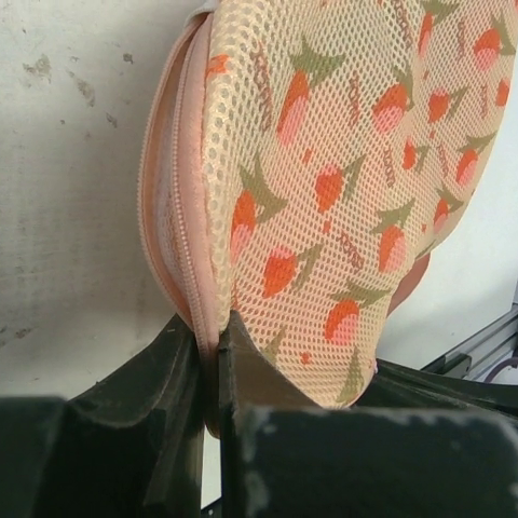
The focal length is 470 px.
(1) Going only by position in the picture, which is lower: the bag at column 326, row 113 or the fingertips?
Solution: the fingertips
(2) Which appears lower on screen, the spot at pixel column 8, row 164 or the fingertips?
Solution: the fingertips
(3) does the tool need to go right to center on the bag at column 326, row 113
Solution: yes
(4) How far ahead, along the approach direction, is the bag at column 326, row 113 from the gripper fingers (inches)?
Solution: about 2.8 in
